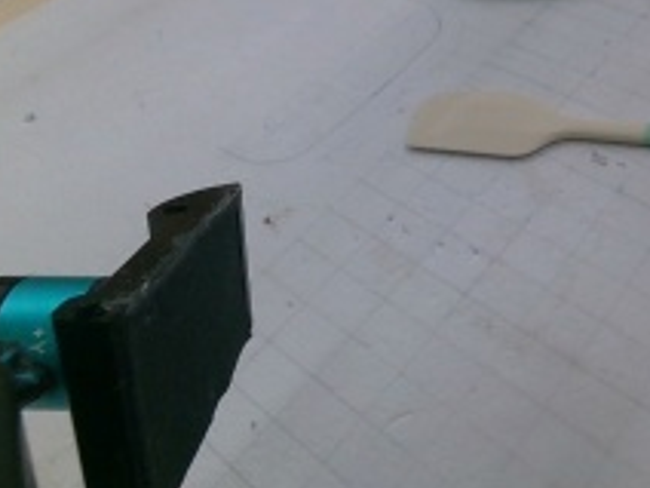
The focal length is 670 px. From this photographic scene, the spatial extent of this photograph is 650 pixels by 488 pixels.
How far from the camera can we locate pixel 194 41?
1.236 ft

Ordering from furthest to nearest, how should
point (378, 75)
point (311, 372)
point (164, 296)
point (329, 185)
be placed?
point (378, 75) > point (329, 185) > point (311, 372) > point (164, 296)

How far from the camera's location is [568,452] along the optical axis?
0.208 m

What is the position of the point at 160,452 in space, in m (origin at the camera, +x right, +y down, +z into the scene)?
(-0.017, 0.022, 0.076)

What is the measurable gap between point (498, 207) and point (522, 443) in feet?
0.323

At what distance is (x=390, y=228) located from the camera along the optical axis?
27.4cm

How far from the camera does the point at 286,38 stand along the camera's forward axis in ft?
1.195

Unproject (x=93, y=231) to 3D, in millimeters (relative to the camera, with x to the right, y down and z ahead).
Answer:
(-98, -6, 303)

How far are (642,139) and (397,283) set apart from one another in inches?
5.00

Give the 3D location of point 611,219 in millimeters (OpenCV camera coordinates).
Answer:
(116, -10, 256)

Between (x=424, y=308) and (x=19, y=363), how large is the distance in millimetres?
186

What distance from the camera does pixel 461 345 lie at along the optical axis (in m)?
0.238

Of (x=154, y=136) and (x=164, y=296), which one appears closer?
(x=164, y=296)

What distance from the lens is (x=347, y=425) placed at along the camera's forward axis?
229mm

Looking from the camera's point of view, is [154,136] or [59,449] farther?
[154,136]

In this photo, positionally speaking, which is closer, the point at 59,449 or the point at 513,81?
the point at 59,449

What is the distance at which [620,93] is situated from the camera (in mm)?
297

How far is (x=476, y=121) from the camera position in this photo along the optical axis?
0.302 metres

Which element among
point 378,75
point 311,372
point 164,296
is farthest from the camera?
point 378,75

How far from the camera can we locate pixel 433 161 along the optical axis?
0.959 feet

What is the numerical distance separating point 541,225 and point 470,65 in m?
0.106

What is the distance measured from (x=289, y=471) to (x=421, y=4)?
0.850ft
